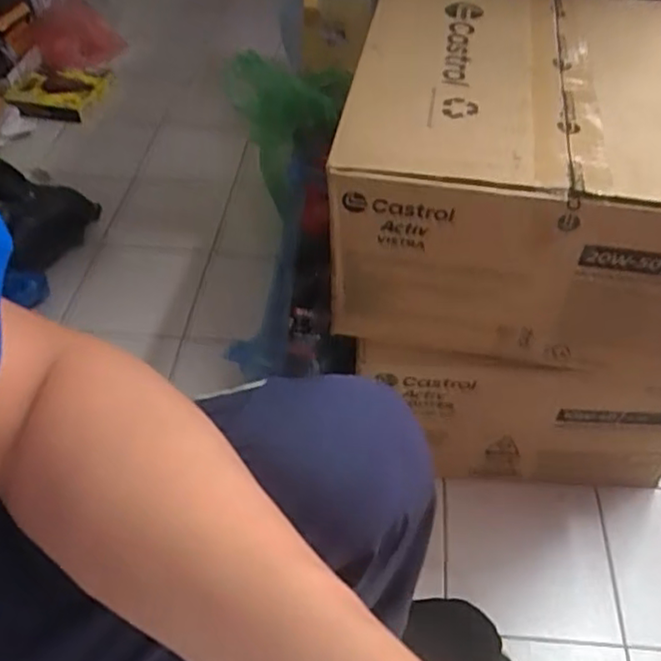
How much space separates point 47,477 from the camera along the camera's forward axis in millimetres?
285

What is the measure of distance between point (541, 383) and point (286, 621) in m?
0.526

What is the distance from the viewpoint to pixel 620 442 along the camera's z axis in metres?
0.758

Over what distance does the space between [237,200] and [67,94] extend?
47.3 cm

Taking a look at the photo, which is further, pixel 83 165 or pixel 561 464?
pixel 83 165

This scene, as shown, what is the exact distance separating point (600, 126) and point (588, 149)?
0.047 meters

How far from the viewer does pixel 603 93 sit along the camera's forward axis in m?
0.631

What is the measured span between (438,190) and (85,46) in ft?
3.750

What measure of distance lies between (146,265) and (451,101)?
26.35 inches

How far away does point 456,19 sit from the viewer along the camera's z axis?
2.259 feet

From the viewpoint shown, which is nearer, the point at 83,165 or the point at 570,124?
the point at 570,124

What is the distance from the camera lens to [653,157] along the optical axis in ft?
1.777

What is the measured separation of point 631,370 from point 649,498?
0.831ft

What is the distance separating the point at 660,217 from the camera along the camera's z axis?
1.653ft

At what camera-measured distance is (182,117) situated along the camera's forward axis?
139.2cm

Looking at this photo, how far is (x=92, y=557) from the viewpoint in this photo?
0.910ft

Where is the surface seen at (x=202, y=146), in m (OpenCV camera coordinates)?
(-0.265, -0.386, 1.361)

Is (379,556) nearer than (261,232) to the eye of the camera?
Yes

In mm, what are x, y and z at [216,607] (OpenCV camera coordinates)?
(-40, 96, 232)

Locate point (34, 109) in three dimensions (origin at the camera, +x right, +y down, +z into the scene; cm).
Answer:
(-58.1, -43.6, 129.2)

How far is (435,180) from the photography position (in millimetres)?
529

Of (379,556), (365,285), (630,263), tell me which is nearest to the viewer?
(379,556)

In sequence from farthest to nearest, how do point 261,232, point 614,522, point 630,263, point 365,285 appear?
point 261,232
point 614,522
point 365,285
point 630,263
